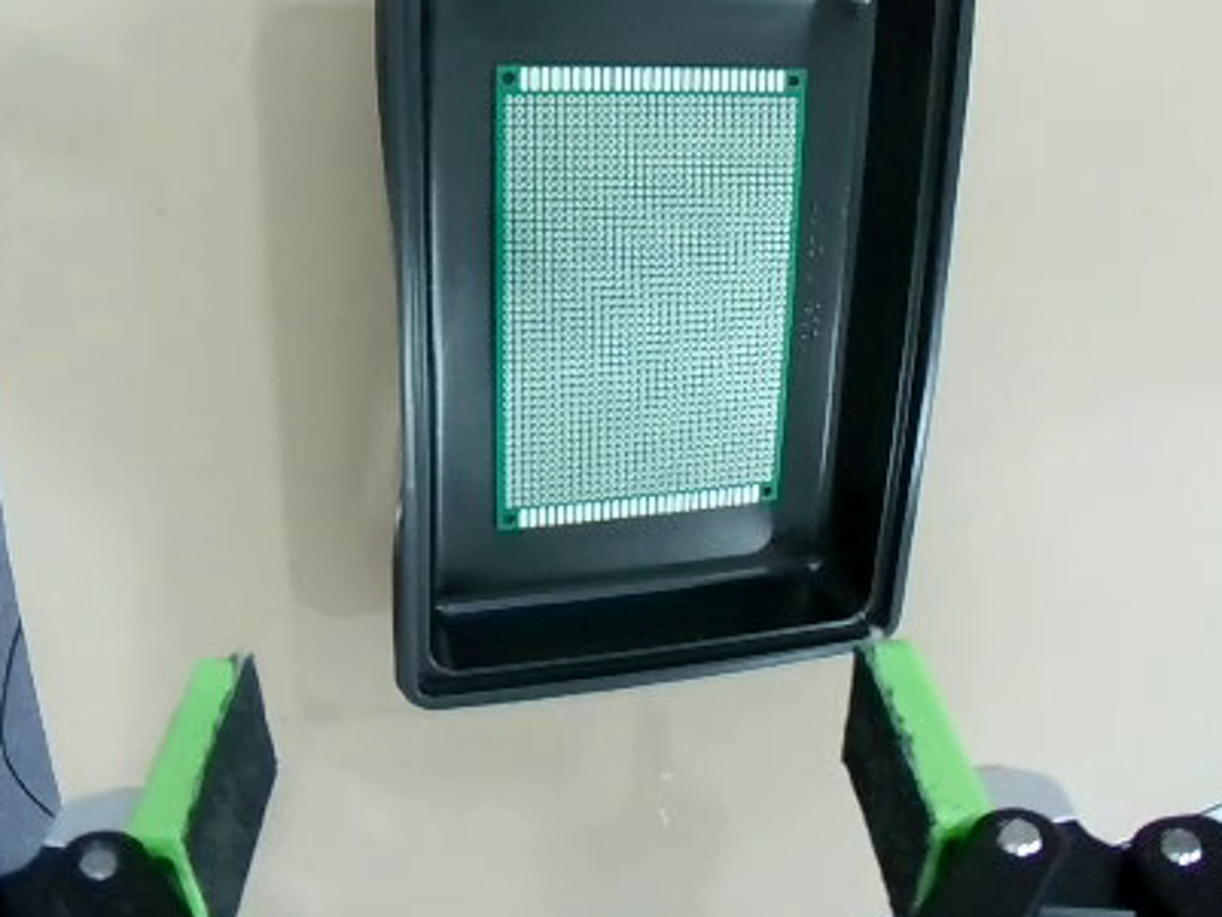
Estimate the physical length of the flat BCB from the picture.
11.7 cm.
